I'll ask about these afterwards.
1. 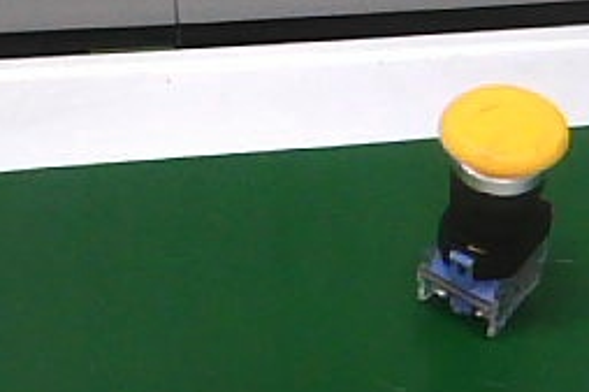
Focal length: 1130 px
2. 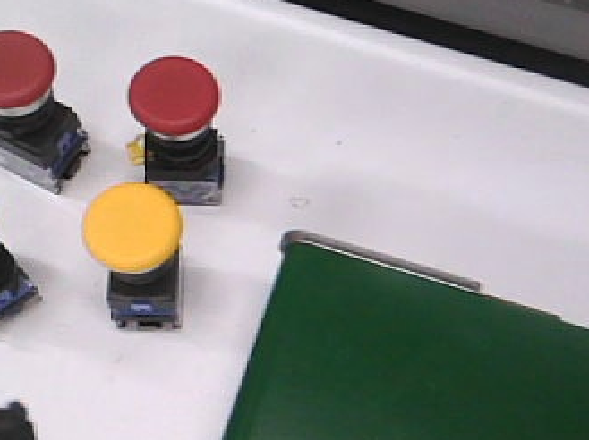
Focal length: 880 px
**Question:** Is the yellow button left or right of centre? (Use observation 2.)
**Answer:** left

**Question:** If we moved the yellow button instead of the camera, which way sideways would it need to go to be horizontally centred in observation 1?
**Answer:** left

